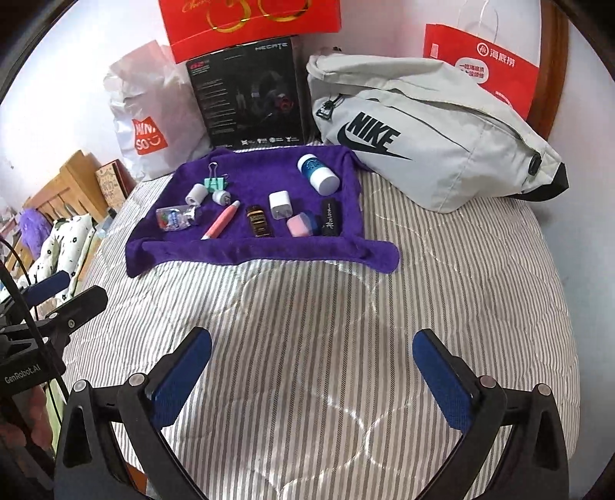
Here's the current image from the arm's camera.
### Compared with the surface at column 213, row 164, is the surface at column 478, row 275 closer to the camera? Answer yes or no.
yes

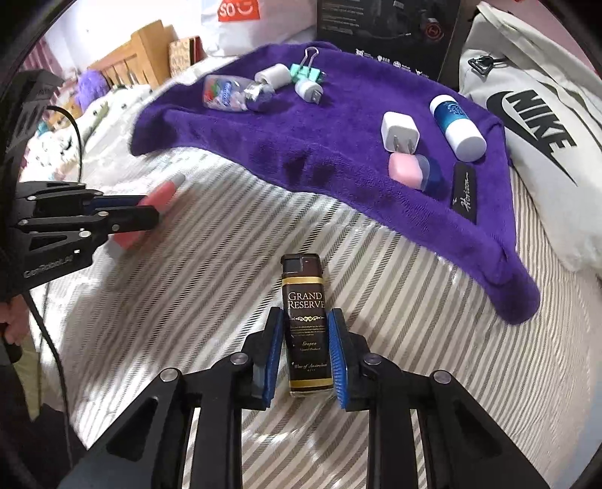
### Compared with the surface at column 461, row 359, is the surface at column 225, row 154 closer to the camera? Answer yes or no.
no

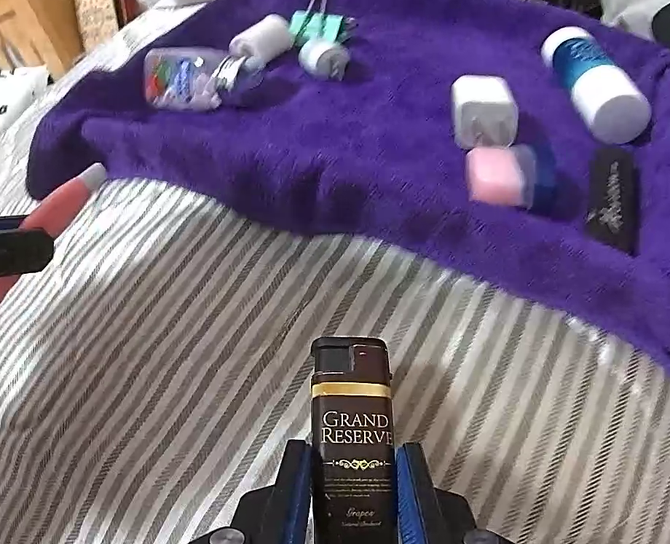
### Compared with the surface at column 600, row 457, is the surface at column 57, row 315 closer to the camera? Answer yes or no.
no

